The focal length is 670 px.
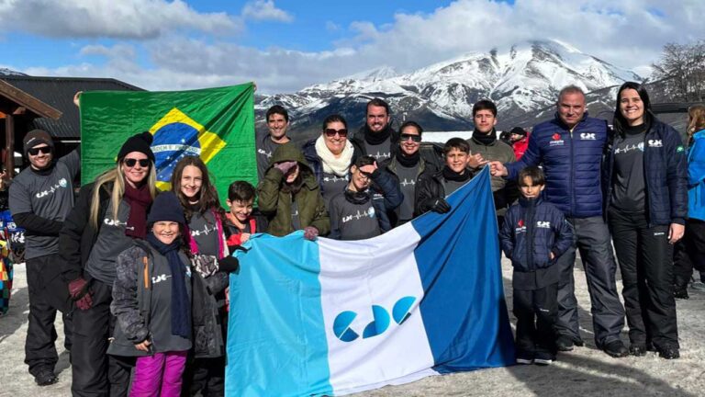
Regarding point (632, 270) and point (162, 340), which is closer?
point (162, 340)

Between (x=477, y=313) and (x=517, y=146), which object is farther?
(x=517, y=146)

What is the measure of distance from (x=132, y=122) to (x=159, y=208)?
2.72 meters

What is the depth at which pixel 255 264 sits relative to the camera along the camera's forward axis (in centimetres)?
499

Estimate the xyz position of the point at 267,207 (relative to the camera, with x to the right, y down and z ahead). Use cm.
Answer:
(-71, 7, 560)

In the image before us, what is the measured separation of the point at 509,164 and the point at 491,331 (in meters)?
1.51

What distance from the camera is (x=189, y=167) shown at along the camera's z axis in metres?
4.80

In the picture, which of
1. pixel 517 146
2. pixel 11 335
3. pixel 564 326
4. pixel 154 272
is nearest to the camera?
pixel 154 272

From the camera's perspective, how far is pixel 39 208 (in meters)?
5.54

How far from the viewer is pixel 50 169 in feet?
18.4

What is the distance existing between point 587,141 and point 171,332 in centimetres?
381

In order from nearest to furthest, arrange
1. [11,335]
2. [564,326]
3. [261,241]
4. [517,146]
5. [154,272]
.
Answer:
1. [154,272]
2. [261,241]
3. [564,326]
4. [11,335]
5. [517,146]

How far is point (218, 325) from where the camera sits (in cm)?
448

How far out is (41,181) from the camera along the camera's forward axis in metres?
5.55

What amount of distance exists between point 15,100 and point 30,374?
11.0 meters

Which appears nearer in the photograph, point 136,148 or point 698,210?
point 136,148

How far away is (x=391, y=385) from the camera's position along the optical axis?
533cm

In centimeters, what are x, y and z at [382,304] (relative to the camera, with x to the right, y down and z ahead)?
(24, 86, 540)

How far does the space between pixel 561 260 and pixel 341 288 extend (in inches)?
78.7

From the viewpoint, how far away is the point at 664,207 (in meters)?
5.59

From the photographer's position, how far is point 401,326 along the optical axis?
17.9ft

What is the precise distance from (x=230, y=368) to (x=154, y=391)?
750 mm

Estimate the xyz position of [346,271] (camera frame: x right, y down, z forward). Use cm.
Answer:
(-5, 58, 529)
